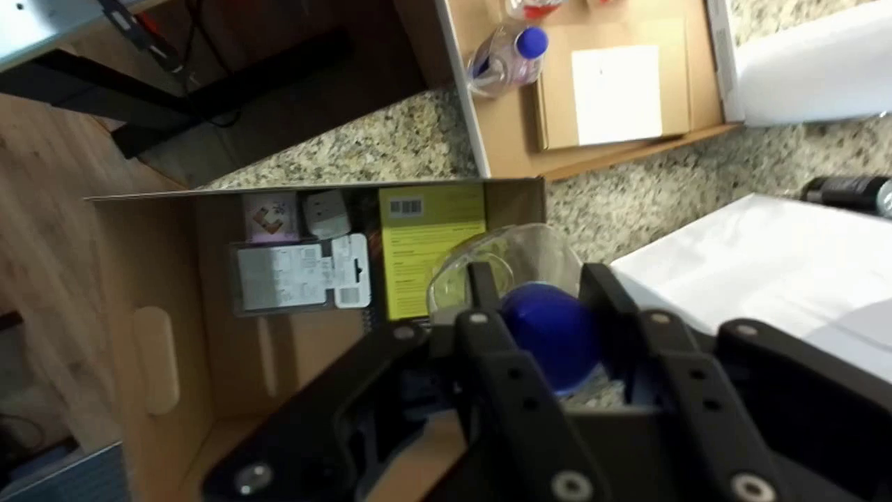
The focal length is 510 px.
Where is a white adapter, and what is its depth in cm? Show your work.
Pixel: (326, 217)
Edges: (306, 221), (346, 210)
Apparent size = √((346 - 306)² + (221 - 210)²) = 41 px
Physical size ≈ 5.1 cm
Distance from the camera = focal length · physical size / apparent size = 510 · 5.1 / 41 = 63.4 cm
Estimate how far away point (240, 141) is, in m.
1.472
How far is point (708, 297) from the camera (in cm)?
53.6
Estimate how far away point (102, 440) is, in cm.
151.7
